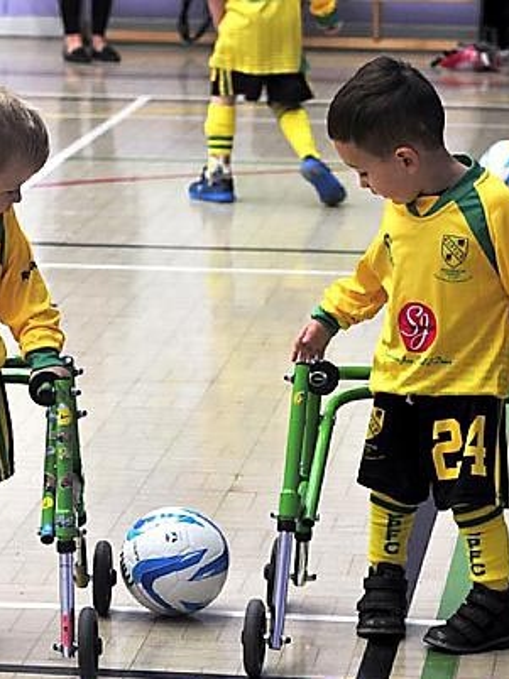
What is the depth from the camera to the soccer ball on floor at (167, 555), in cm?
757.9
